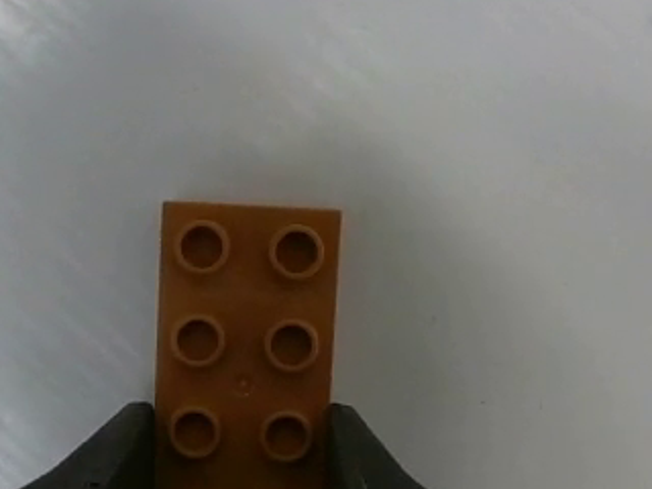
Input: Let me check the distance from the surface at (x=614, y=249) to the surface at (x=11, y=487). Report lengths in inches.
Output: 4.8 in
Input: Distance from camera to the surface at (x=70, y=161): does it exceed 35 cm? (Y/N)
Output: N
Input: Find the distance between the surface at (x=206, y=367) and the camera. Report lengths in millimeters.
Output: 136 mm
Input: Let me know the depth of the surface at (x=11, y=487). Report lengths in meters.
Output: 0.144 m
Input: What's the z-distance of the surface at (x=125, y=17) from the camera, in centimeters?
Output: 14.5 cm
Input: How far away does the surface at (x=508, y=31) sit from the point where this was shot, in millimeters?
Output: 152 mm
